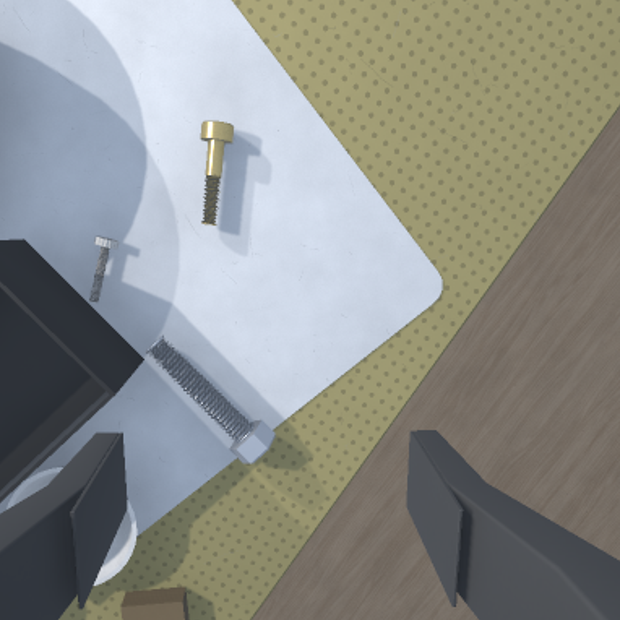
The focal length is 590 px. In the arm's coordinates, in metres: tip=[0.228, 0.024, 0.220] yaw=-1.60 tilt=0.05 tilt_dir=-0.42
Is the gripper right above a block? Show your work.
Block: pixel (156, 619)
Spot straight below the gripper: (258, 310)
Error right in the image ≈ -0.068 m
Error up in the image ≈ -0.204 m
Image right, in the arm's axes = (cos(yaw), sin(yaw)) = (cos(-1.60), sin(-1.60)) = (-0.029, -1.000)
Image up, in the arm's axes = (-sin(yaw), cos(yaw)) = (1.000, -0.029)
Move = error right · image right + error up · image up = -0.068 · (-0.029, -1.000) + (-0.204) · (1.000, -0.029) = (-0.202, 0.074) m
Goal = tip + move = (0.228, 0.024) + (-0.202, 0.074) = (0.026, 0.098) m
Distance to move = √((-0.202)² + 0.074²) = 0.215 m
Lined up (within 0.02 m)? 0.215 ≥ 0.02, so no
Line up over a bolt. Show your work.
Bolt: pixel (216, 404)
Spot straight below the gripper: (258, 310)
Error right in the image ≈ -0.026 m
Error up in the image ≈ -0.057 m
Image right, in the arm's axes = (cos(yaw), sin(yaw)) = (cos(-1.60), sin(-1.60)) = (-0.029, -1.000)
Image up, in the arm's axes = (-sin(yaw), cos(yaw)) = (1.000, -0.029)
Move = error right · image right + error up · image up = -0.026 · (-0.029, -1.000) + (-0.057) · (1.000, -0.029) = (-0.056, 0.028) m
Goal = tip + move = (0.228, 0.024) + (-0.056, 0.028) = (0.172, 0.052) m
Distance to move = √((-0.056)² + 0.028²) = 0.063 m
Lined up before the move (within 0.02 m)? 0.063 ≥ 0.02, so no
